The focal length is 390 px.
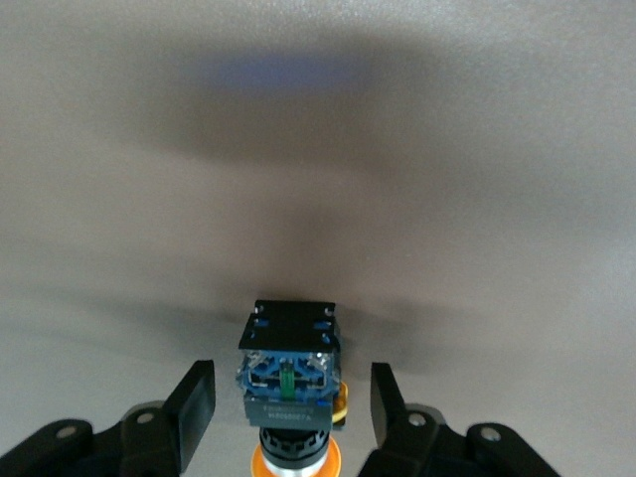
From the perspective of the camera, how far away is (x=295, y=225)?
0.137 metres

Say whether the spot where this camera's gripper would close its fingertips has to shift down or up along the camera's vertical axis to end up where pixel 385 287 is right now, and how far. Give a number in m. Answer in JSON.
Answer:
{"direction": "up", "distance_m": 0.042}

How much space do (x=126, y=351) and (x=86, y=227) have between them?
0.197 ft

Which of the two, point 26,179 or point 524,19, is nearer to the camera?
point 524,19

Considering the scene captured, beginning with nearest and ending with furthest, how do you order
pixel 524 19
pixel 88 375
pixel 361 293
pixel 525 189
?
1. pixel 524 19
2. pixel 525 189
3. pixel 361 293
4. pixel 88 375

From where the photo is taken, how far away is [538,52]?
109 millimetres

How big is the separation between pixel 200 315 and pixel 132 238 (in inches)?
1.59

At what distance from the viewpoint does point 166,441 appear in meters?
0.103

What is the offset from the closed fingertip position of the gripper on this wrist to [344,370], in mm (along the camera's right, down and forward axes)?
(21, -3, 3)

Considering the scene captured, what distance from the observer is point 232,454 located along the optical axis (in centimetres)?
19.7

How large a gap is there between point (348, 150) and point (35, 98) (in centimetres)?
10.1

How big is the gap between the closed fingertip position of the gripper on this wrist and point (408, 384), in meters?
0.050

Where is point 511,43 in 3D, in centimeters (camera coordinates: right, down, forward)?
(5.4, -5.6, 10.8)

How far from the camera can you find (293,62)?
0.113 meters

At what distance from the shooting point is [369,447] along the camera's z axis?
0.620 ft

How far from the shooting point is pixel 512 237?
0.134m

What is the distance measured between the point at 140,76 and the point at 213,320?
9.4cm

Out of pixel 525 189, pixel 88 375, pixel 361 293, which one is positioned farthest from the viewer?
pixel 88 375

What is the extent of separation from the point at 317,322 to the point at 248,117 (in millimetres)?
75

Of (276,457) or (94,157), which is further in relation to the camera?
(276,457)

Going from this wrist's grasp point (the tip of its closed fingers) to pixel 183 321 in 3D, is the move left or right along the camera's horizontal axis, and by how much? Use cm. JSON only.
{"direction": "left", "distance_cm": 4.6}

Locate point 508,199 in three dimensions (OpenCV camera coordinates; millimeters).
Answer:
(63, -14, 128)

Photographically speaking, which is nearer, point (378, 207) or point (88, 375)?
point (378, 207)

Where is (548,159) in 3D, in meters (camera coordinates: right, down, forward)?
(0.073, -0.026, 0.122)

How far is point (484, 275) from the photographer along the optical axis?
0.466 ft

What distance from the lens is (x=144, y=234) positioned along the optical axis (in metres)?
0.141

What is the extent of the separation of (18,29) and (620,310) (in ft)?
0.738
